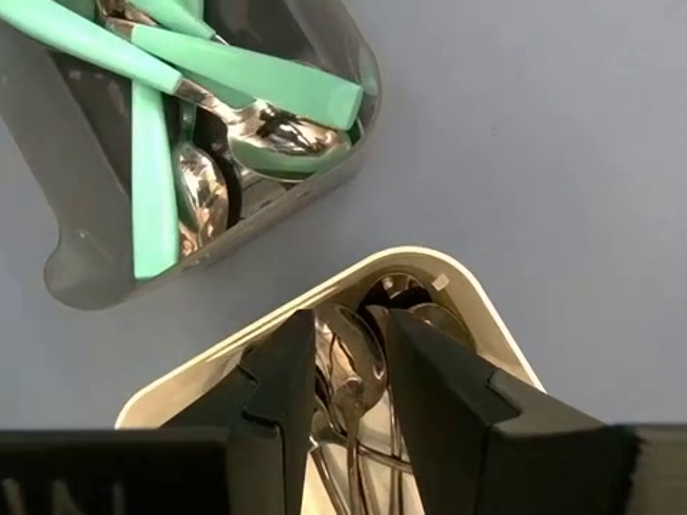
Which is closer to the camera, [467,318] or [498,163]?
[467,318]

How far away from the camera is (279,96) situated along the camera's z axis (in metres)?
0.19

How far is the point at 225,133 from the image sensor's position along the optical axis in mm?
227

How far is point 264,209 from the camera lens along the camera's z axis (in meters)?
0.23

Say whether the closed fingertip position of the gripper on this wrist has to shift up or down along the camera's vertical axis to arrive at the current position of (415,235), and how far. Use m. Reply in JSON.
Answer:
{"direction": "up", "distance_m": 0.029}

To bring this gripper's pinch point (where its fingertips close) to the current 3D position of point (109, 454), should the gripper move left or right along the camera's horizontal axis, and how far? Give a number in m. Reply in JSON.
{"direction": "left", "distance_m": 0.022}

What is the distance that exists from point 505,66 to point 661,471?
214 millimetres

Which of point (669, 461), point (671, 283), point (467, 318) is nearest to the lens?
point (669, 461)

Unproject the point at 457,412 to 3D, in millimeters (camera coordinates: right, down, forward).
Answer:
(17, 23, 71)

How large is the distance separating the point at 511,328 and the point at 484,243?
4.1cm

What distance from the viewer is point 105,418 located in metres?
0.24

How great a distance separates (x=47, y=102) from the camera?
0.24 meters

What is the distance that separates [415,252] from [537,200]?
0.10 metres

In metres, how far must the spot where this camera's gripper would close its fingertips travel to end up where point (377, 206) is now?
0.12

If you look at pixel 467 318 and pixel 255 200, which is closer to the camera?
pixel 467 318

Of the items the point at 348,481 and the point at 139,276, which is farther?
the point at 348,481

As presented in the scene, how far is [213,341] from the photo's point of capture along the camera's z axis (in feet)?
0.77

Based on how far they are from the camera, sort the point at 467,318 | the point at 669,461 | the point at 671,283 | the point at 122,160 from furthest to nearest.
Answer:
the point at 122,160, the point at 671,283, the point at 467,318, the point at 669,461

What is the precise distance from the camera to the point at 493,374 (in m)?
0.08

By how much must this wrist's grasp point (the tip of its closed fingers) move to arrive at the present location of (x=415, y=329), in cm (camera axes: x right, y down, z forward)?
(1.0, -0.4, -1.5)

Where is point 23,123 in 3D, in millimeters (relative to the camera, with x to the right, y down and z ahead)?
(-176, -74, 245)

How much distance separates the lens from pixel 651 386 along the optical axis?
0.21m

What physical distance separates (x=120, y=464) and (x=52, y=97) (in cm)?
27.2

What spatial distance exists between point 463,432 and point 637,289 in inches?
7.25

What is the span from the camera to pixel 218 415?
0.06 m

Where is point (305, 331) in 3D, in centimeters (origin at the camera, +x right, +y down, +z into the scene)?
(-0.8, 1.4, 9.1)

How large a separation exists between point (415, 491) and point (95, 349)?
17.9cm
